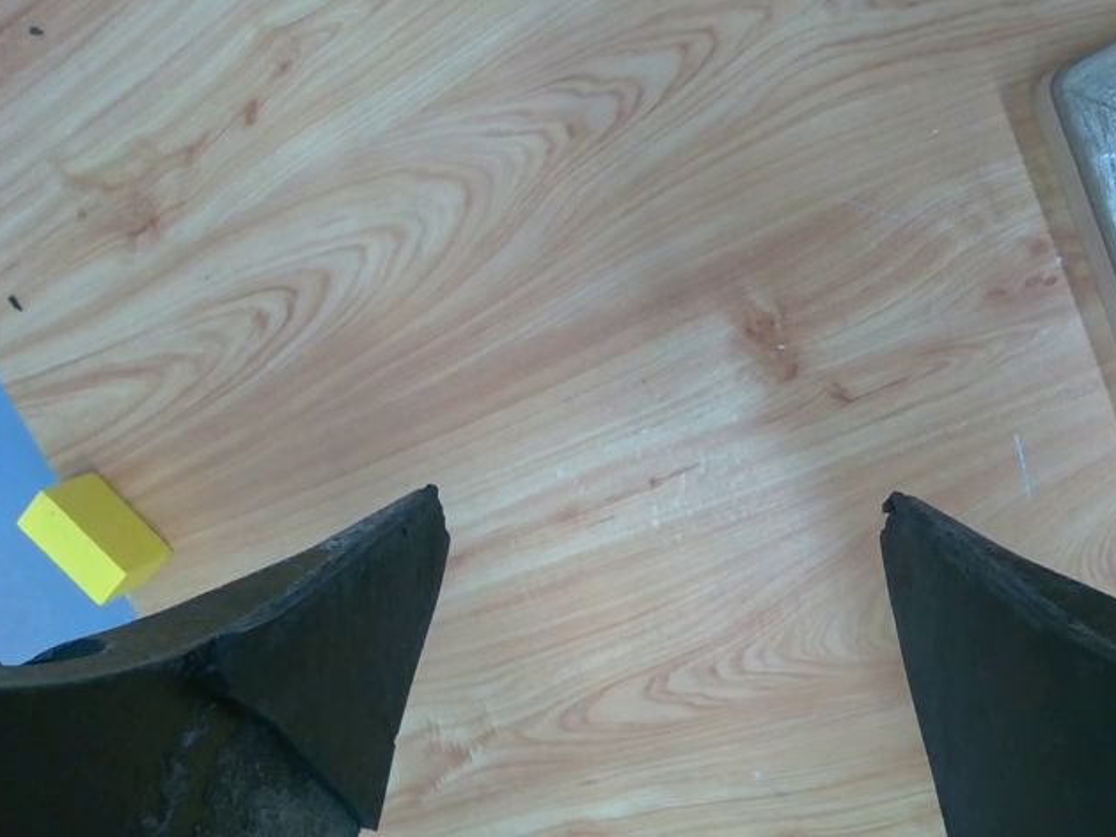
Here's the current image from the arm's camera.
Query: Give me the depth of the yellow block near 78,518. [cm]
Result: 32.0 cm
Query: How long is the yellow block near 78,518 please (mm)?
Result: 53 mm
